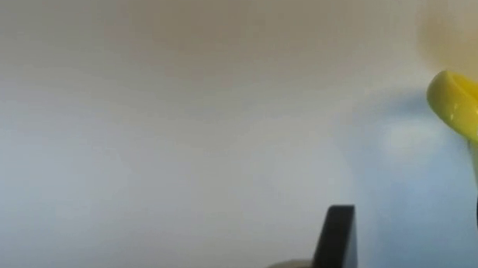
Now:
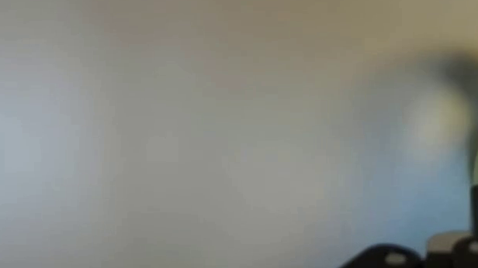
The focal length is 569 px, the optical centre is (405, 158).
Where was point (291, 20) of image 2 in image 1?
[340, 81]
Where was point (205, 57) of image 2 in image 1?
[284, 105]
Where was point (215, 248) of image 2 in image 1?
[293, 224]
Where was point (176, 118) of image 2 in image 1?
[266, 143]
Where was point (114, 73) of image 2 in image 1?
[225, 116]
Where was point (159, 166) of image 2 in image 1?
[255, 174]
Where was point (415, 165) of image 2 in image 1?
[424, 170]
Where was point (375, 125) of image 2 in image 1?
[396, 145]
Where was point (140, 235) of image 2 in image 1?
[244, 217]
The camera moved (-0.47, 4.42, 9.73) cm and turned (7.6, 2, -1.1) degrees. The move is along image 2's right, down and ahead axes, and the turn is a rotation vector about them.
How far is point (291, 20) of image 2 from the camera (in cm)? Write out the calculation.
Match in image 1: (340, 81)
Lens distortion: small
Without the rotation = (340, 81) rotated by (-7.6, -2, 1.1) degrees = (321, 155)
Disparity in y = 155 - 20 = 135 px
Pixels from centre = 155 - 158 = -3 px
Depth = (focal length * move down - pixels from centre * move ahead) / disparity = (569 * 4.42 - (-3) * 9.73) / 135 = (2514.98 - (-29.19)) / 135 = 2544.17 / 135 = 18.8 cm
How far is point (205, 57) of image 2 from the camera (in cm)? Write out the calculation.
Match in image 1: (284, 105)
Lens distortion: small
Without the rotation = (284, 105) rotated by (-7.6, -2, 1.1) degrees = (264, 178)
Disparity in y = 178 - 57 = 121 px
Pixels from centre = 178 - 158 = 20 px
Depth = (focal length * move down - pixels from centre * move ahead) / disparity = (569 * 4.42 - 20 * 9.73) / 121 = (2514.98 - 194.6) / 121 = 2320.38 / 121 = 19.2 cm
